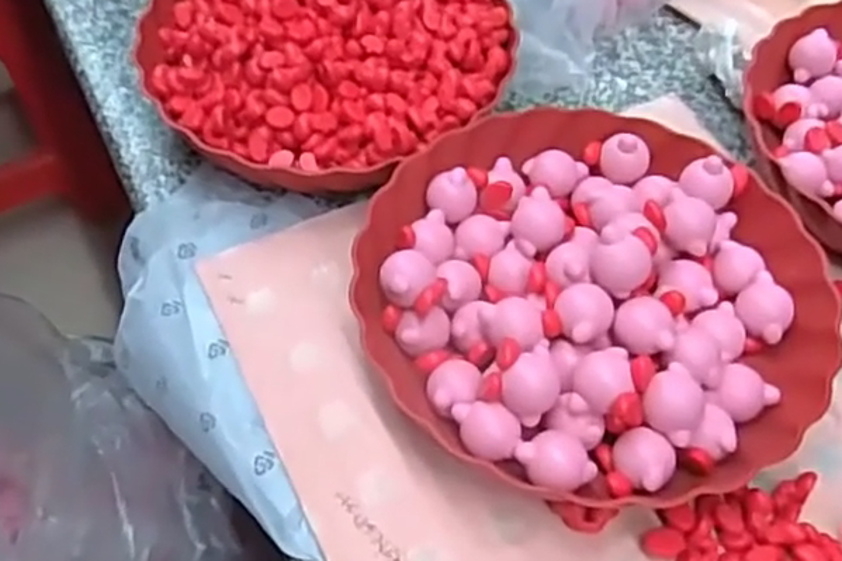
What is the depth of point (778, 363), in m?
0.438
